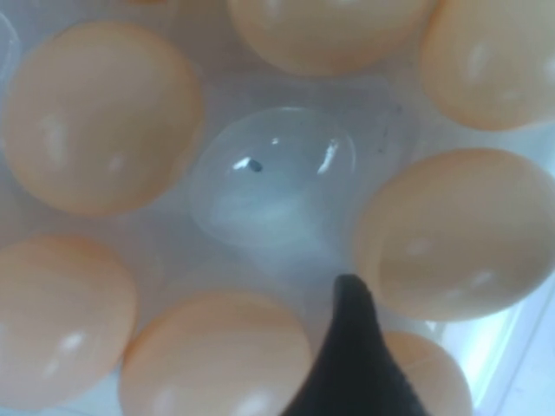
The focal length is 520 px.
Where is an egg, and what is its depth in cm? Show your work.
Pixel: (102, 112)
Endpoints: (83, 214), (120, 23)
Apparent size = sqrt((120 - 83)^2 + (214 - 23)^2) = 195 px
Real size ≈ 4.5 cm
Depth = focal length * real size / apparent size = 520 * 4.5 / 195 = 12.0 cm
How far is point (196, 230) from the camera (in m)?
0.16
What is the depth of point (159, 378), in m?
0.13
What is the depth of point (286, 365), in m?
0.13
